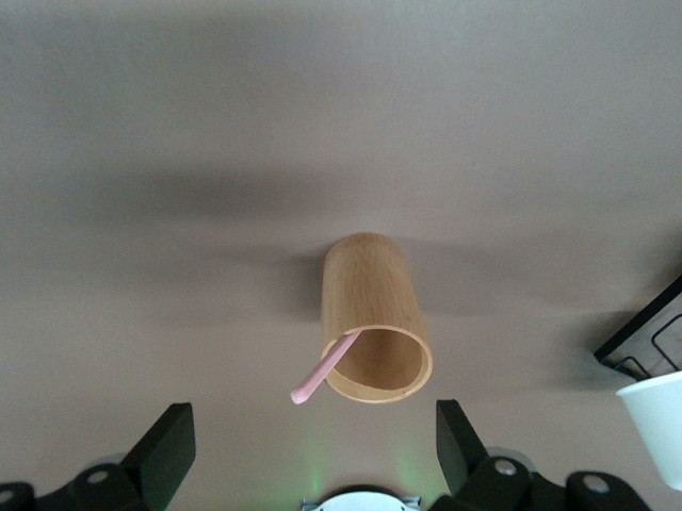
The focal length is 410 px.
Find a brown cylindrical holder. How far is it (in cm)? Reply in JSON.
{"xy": [368, 293], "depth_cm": 30.3}
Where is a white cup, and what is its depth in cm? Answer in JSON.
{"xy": [652, 399], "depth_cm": 35.3}
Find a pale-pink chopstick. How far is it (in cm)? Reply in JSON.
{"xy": [304, 391], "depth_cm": 22.0}
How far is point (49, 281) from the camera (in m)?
0.40
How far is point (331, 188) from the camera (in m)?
0.35
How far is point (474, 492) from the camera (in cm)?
9.3
